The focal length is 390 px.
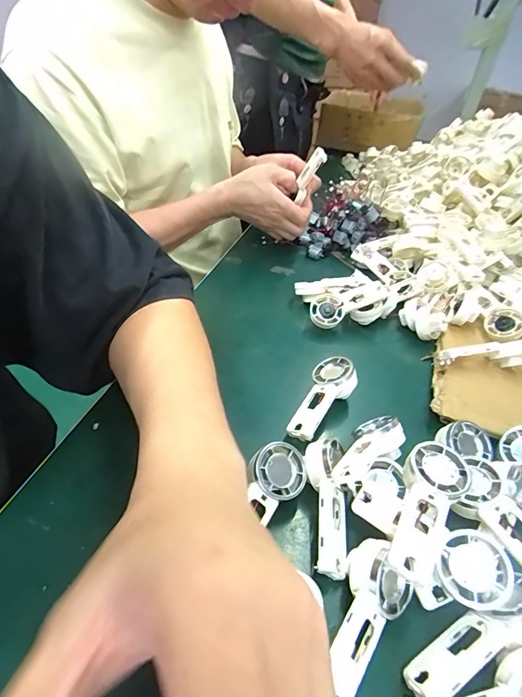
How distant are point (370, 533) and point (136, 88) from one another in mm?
581

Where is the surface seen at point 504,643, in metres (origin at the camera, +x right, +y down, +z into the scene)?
(0.129, 0.157, 0.205)

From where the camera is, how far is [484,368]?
0.404 m

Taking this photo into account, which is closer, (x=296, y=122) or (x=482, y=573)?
(x=482, y=573)

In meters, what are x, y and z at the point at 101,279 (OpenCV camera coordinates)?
(-0.111, -0.048, 0.270)

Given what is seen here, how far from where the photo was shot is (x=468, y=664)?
0.654ft

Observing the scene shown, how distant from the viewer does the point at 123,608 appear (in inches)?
4.28

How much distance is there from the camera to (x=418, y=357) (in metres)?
0.437

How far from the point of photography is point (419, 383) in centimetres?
40.2

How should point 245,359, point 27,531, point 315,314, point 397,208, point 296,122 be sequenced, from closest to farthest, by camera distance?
1. point 27,531
2. point 245,359
3. point 315,314
4. point 397,208
5. point 296,122

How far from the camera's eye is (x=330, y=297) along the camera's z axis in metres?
0.458

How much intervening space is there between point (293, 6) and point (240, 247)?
0.437m

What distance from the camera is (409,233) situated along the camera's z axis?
0.542m

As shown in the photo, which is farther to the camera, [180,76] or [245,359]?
[180,76]

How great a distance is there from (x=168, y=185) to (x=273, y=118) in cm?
41.9

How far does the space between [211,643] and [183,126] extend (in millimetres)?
622

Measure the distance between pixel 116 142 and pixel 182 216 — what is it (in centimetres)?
12.4

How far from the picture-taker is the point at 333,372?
359 mm

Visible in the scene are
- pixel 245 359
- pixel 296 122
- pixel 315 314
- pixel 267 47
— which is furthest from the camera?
pixel 296 122

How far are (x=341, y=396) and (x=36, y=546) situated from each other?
0.255m

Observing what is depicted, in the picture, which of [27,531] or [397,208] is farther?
[397,208]

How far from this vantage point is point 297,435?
1.040 ft

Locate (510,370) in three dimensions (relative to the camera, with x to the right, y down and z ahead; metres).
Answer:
(0.257, 0.022, 0.400)
